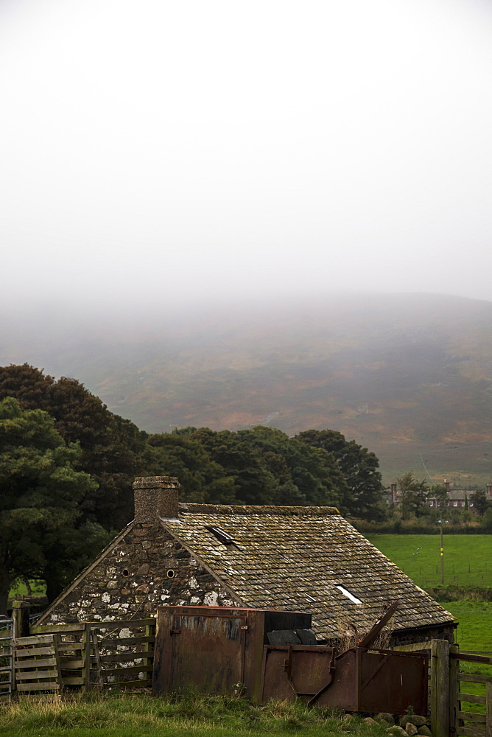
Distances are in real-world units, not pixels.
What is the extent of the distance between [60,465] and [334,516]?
678 inches

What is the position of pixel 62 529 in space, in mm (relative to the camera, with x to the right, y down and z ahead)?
(-8281, 7281, 37438)

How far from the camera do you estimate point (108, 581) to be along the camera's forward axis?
20.6m

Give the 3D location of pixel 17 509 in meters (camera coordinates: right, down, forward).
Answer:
(-10.07, 6.21, 36.44)

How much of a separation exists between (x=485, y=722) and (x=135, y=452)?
48524 mm

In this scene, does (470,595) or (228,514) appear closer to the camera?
(228,514)

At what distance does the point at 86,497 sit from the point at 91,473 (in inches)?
158

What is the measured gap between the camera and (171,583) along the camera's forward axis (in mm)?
19703

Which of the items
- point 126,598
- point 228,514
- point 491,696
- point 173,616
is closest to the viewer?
point 491,696

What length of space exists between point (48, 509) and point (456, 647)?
87.3ft

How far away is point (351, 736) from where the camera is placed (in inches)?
484

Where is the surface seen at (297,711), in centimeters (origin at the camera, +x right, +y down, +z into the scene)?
(83, 546, 1317)

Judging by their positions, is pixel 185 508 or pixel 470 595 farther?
pixel 470 595

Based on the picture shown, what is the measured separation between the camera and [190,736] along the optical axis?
1134cm

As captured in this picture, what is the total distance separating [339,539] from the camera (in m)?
26.3

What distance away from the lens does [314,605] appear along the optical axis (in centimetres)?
2030

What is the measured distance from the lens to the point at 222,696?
1411 cm

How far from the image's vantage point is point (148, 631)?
15867 mm

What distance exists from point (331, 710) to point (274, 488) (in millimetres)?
66546

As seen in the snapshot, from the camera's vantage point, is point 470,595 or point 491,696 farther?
point 470,595

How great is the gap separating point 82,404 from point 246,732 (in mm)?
42054

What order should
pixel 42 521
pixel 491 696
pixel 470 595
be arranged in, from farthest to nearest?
pixel 470 595, pixel 42 521, pixel 491 696

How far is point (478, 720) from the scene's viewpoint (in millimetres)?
12922
